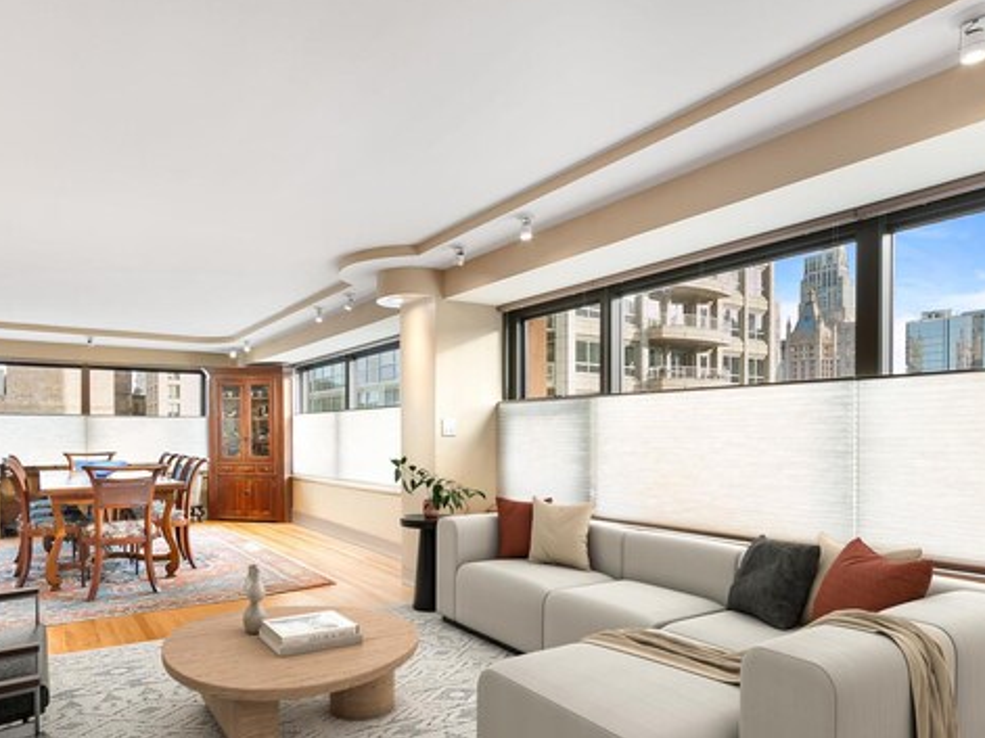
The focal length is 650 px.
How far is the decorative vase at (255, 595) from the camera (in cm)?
286.3
